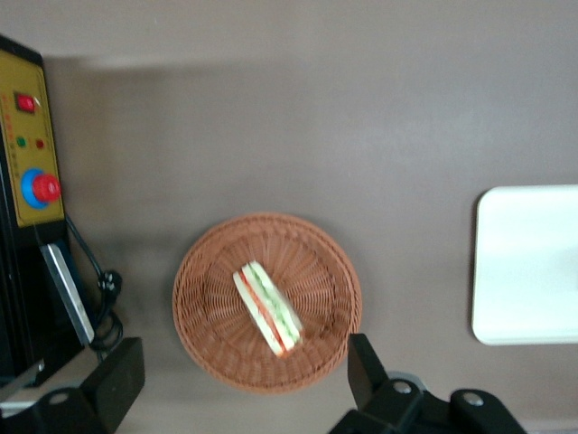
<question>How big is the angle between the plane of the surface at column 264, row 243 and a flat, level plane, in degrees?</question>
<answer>Approximately 8 degrees.</answer>
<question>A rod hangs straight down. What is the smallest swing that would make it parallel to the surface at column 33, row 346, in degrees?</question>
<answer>Approximately 1 degree.</answer>
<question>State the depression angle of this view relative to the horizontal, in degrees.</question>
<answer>Approximately 82 degrees.</answer>
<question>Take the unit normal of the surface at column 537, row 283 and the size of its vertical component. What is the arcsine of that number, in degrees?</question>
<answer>Approximately 88 degrees.</answer>
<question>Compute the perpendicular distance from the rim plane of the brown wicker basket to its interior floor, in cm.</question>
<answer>Approximately 4.1 cm.</answer>
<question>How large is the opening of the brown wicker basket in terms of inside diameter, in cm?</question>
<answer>Approximately 27.2 cm.</answer>
